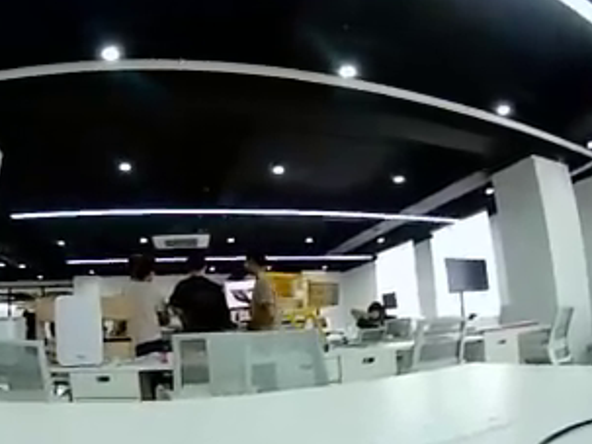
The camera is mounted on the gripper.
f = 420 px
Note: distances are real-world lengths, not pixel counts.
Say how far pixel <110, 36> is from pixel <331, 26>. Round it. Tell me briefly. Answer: Best guess: 1.6 metres.
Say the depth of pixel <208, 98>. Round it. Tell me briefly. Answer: Estimated at 3.5 metres.
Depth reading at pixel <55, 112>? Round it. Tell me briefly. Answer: The camera is 3.2 metres from pixel <55, 112>.
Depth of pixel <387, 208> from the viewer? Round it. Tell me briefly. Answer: Close to 6.0 metres.
